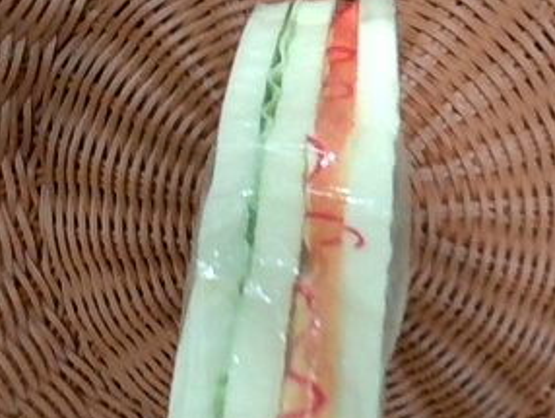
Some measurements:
Query: How far is point [224, 310] from where the picture was taken? Don't use digits.
Result: Eighteen centimetres
Query: Which is the closer of the two, point [464, 160] or point [377, 282]?
Result: Point [377, 282]
Query: Farther one, point [447, 102] or point [352, 84]?
Result: Point [447, 102]
Query: What's the straight distance from point [224, 310] over to point [464, 160]? Don't use digits.
Result: Eleven centimetres
Query: How far are point [468, 335] and point [123, 88] from each other? Don't use digits.
Result: Fifteen centimetres
Query: I'd like to know the distance between point [377, 282] and point [447, 102]. Don't use digits.
Result: Nine centimetres
Query: Range to point [468, 335]? Don't use digits.
Result: Twenty-seven centimetres
Query: how about point [123, 88], is it farther than 20 centimetres from the camera
Result: Yes
